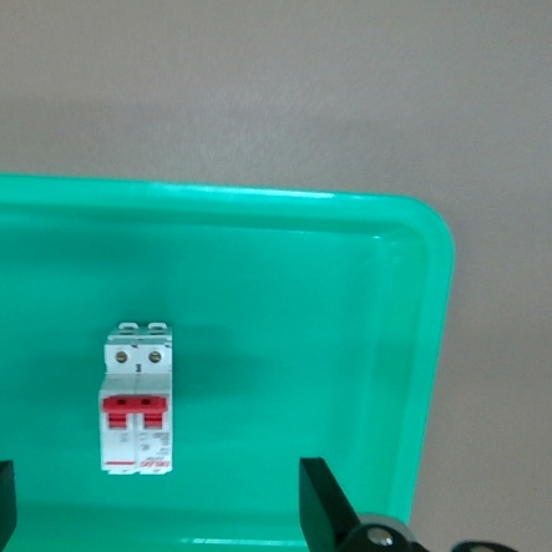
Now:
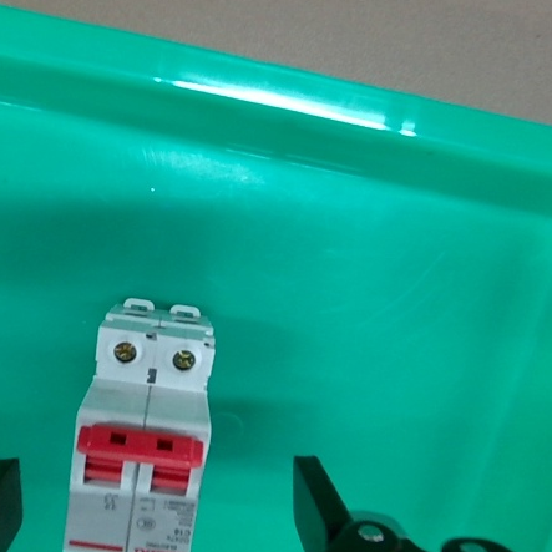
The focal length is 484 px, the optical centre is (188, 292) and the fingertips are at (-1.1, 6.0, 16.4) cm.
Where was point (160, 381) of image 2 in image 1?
[143, 370]
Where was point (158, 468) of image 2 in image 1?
[146, 415]
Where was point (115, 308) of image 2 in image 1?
[113, 331]
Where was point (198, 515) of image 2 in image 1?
[174, 439]
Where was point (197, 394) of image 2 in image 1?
[165, 374]
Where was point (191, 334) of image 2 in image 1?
[158, 341]
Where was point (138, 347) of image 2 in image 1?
[128, 353]
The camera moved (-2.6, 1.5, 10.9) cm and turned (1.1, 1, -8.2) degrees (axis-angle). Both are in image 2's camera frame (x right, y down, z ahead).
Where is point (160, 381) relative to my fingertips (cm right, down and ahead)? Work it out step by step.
In image 1: (143, 370)
Lens distortion: small
With the camera's turn undone = (143, 370) rotated by (-1.1, -1, 8.2) degrees = (123, 372)
Parallax in x = 123 - 160 = -37 px
Pixels from centre = 123 - 188 = -65 px
Depth = (focal length · move right - pixels from centre · move ahead) / parallax = (484 · (-2.6) - (-65) · 10.9) / (-37) = (-1258.4 - (-708.5)) / (-37) = -549.9 / (-37) = 14.9 cm
Right of the camera = (x - centre x) · depth / focal length = (160 - 188) · 14.9 / 484 = -0.9 cm
Down from the camera = (y - centre y) · depth / focal length = (381 - 292) · 14.9 / 484 = 2.7 cm
Offset = (right, down, depth) - fingertips = (-0.9, 2.7, 14.9) - (-1.1, 6.0, 16.4) = (0.2, -3.3, -1.5) cm
Between the fingers? no
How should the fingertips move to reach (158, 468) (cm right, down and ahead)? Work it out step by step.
In image 1: (146, 415)
Lens distortion: small
With the camera's turn undone = (146, 415) rotated by (-1.1, -1, 8.2) degrees = (119, 417)
Parallax in y = 417 - 468 = -51 px
Pixels from centre = 417 - 292 = 125 px
Depth = (focal length · move down - pixels from centre · move ahead) / parallax = (484 · 1.5 - 125 · 10.9) / (-51) = (726 - 1362.5) / (-51) = -636.5 / (-51) = 12.5 cm
Right of the camera = (x - centre x) · depth / focal length = (158 - 188) · 12.5 / 484 = -0.8 cm
Down from the camera = (y - centre y) · depth / focal length = (468 - 292) · 12.5 / 484 = 4.5 cm
Offset = (right, down, depth) - fingertips = (-0.8, 4.5, 12.5) - (-1.1, 6.0, 16.4) = (0.3, -1.5, -3.9) cm
Between the fingers? no
